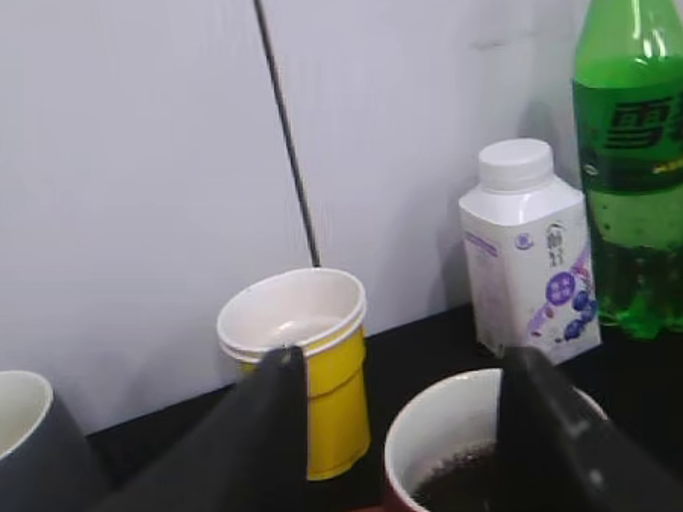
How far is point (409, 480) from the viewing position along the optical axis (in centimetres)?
27.2

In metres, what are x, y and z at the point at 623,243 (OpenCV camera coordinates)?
(0.153, -0.007, 0.399)

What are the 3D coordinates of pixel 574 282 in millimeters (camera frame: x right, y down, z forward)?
(125, 14, 396)

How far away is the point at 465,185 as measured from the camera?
461 mm

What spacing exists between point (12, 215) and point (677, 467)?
342 mm

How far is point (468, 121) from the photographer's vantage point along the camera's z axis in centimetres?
44.7

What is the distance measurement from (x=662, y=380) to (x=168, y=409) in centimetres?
27.4

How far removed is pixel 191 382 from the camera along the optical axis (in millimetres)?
456

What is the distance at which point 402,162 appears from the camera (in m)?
0.444

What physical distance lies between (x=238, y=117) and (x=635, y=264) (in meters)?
0.232

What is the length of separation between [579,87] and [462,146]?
0.091 metres

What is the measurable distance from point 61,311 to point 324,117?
179 mm

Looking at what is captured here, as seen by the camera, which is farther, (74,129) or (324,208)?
(324,208)

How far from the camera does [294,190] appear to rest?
0.431 meters

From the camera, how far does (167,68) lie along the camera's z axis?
0.388 meters

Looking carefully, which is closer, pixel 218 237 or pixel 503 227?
pixel 503 227

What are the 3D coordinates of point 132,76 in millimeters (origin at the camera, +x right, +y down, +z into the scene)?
(-107, -93, 385)

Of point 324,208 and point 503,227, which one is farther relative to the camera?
point 324,208

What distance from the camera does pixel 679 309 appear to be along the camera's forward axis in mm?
411

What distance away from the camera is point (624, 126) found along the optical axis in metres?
0.366

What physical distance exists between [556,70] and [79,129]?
28.0 centimetres
